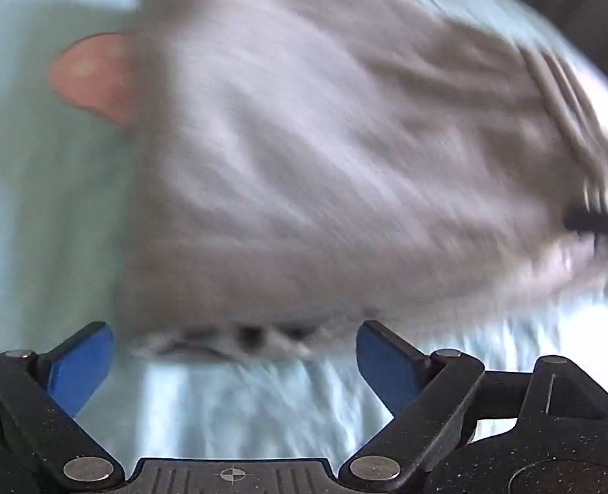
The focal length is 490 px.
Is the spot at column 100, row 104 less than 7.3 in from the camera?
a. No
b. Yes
a
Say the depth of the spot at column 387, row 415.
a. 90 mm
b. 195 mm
b
